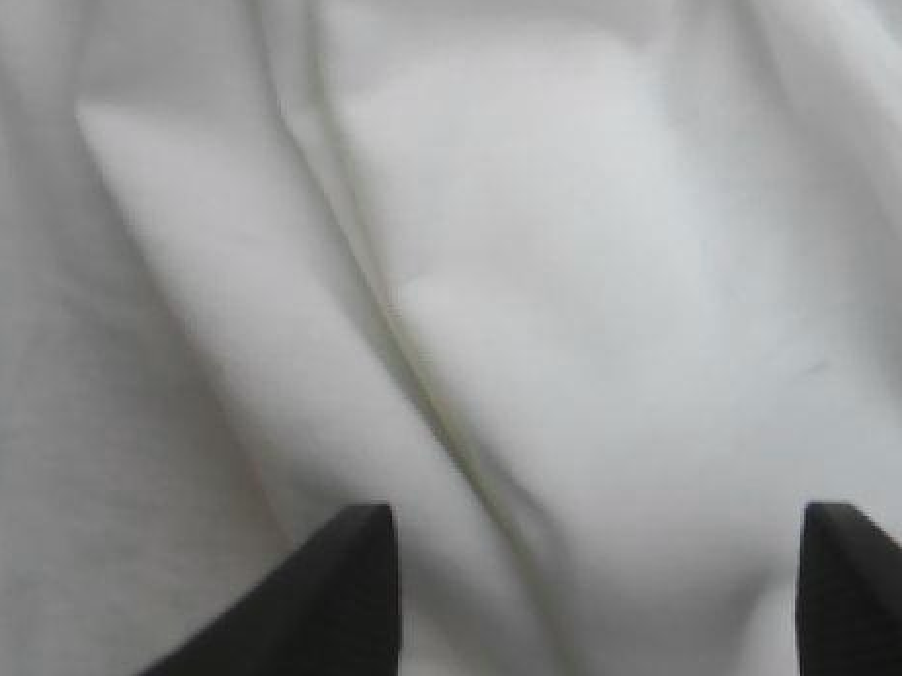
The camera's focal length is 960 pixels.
Operator: How would you describe where the T-shirt seen at (567, 249) is, relative to the fingers, on all three gripper axes?
A: left 0.6cm, then up 3.1cm, then forward 3.7cm
B: left 0.6cm, then down 3.1cm, then forward 3.7cm
Robot: A
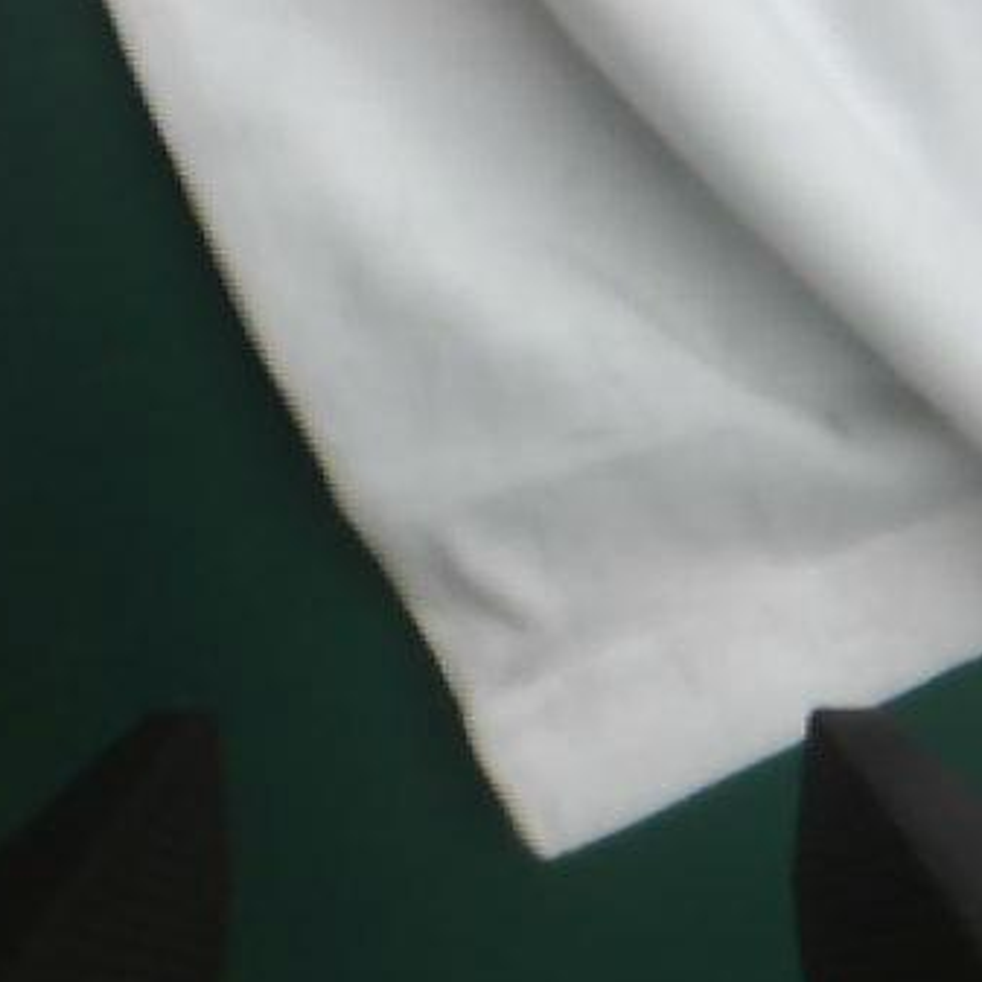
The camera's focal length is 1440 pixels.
Operator: How would you describe where the T-shirt seen at (756, 243) is, relative to the fingers, on all three gripper axes?
A: left 3.0cm, then up 3.1cm, then forward 7.4cm
B: right 3.0cm, then up 3.1cm, then forward 7.4cm
C: right 3.0cm, then down 3.1cm, then forward 7.4cm
D: left 3.0cm, then down 3.1cm, then forward 7.4cm
Robot: B
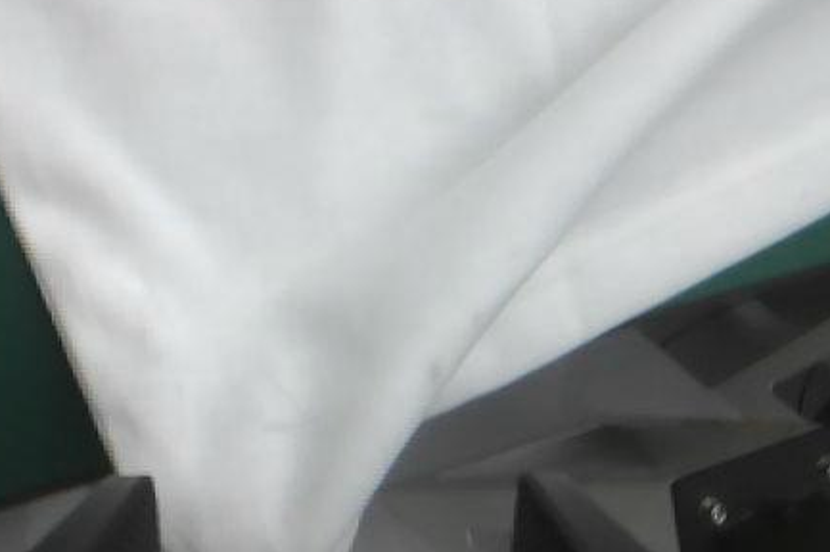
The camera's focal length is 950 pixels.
Operator: How would you describe where the T-shirt seen at (307, 263) is, relative to the fingers, on all three gripper axes, in centimeters?
Robot: Left 0.7cm, then up 0.4cm, then forward 9.6cm
